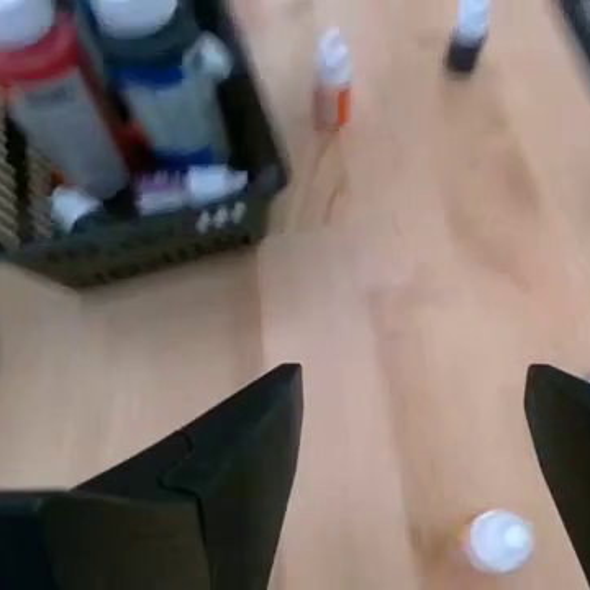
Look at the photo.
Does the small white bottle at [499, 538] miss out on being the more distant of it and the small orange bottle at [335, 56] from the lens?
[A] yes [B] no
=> A
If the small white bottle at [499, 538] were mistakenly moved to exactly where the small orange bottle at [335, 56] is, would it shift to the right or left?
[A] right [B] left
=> B
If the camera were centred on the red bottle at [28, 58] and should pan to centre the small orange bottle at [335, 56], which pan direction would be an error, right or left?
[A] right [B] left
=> B
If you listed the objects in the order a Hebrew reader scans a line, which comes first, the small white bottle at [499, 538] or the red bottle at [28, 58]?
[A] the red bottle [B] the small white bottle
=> B
